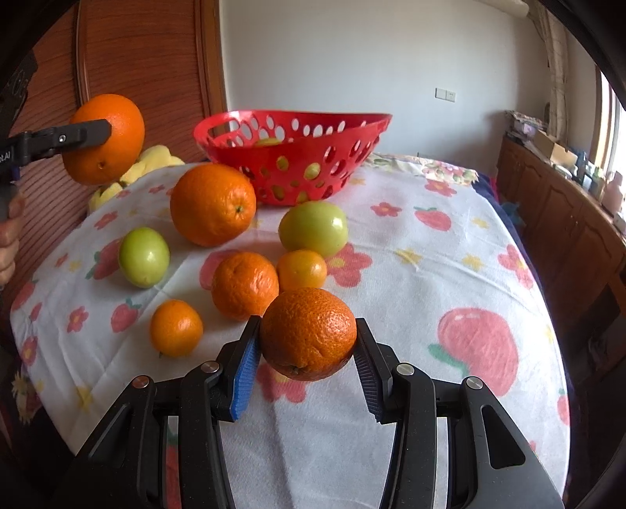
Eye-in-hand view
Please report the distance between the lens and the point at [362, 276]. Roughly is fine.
191 mm
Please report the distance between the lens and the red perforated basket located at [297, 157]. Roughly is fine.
193 mm
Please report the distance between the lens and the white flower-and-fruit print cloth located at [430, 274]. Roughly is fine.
189 mm
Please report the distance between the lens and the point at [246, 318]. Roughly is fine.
146 mm
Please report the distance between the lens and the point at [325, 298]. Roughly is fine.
103 mm
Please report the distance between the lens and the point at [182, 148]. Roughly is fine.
997 mm
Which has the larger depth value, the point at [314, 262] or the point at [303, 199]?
The point at [303, 199]
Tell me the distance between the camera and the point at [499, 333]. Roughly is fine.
137 mm
